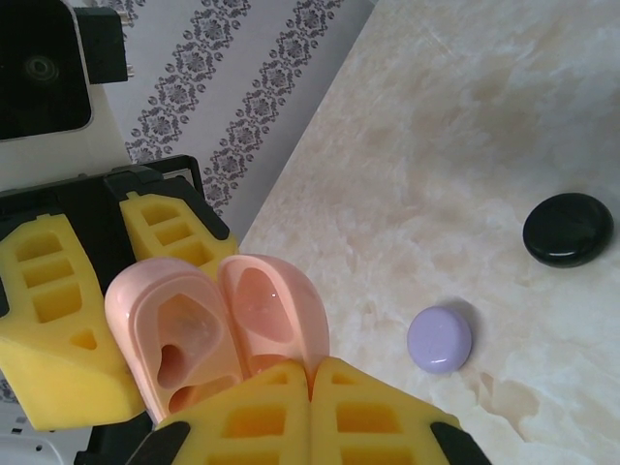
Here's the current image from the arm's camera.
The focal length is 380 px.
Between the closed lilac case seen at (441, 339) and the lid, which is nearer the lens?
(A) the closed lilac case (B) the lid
B

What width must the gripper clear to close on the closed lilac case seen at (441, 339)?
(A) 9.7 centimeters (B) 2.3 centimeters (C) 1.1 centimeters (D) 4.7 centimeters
D

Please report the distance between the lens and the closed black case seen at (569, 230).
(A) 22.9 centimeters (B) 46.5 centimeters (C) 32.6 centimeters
A

